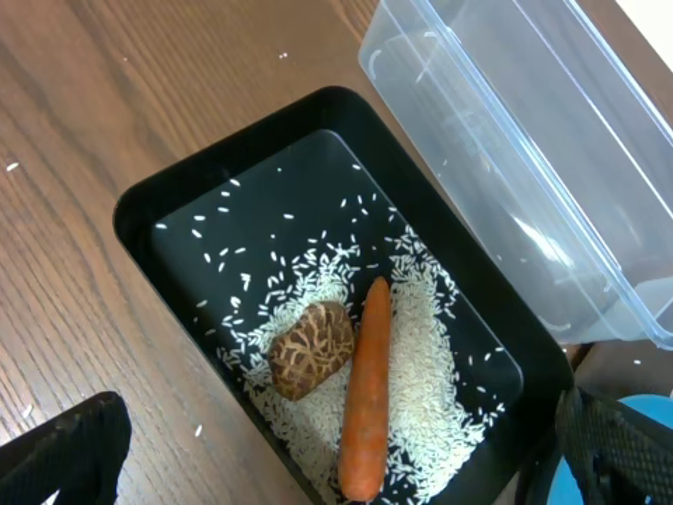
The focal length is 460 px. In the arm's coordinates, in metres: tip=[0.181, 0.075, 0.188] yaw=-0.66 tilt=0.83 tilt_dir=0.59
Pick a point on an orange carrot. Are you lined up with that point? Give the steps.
Orange carrot: pixel (366, 386)
Spot straight below the gripper: (238, 407)
Offset right in the picture ≈ 0.074 m
Offset up in the picture ≈ 0.013 m
Picture right, in the arm's axes = (cos(yaw), sin(yaw)) = (cos(-0.66), sin(-0.66)) = (0.790, -0.613)
Picture up, in the arm's axes = (-sin(yaw), cos(yaw)) = (0.613, 0.790)
Move = offset right · picture right + offset up · picture up = 0.074 · (0.790, -0.613) + 0.013 · (0.613, 0.790) = (0.066, -0.035) m
New position = tip + move = (0.181, 0.075) + (0.066, -0.035) = (0.247, 0.040) m
Length of the move = √(0.066² + (-0.035)²) = 0.075 m
Lined up (within 0.02 m)? 0.075 ≥ 0.02, so no
